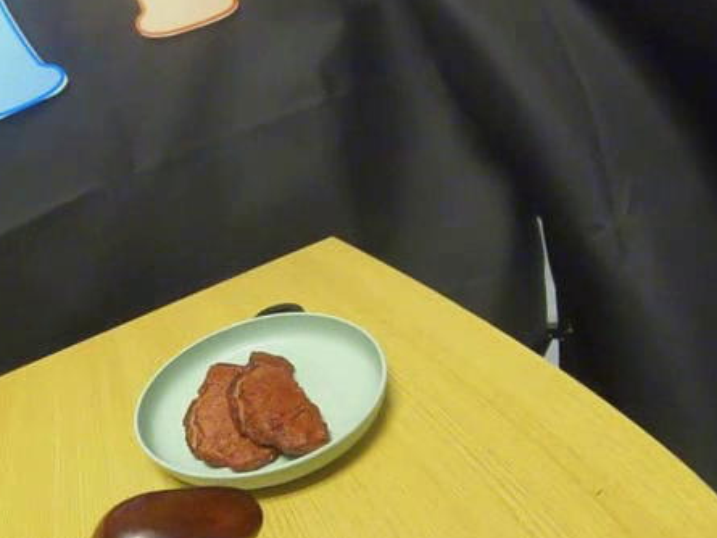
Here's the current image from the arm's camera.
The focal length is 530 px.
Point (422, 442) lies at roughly 344 millimeters from the camera.
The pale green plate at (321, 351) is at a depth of 438 millimeters.
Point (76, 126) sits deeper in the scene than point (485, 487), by 293 millimeters.
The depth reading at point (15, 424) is 416 millimeters.
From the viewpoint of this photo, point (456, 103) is 710 millimeters away.
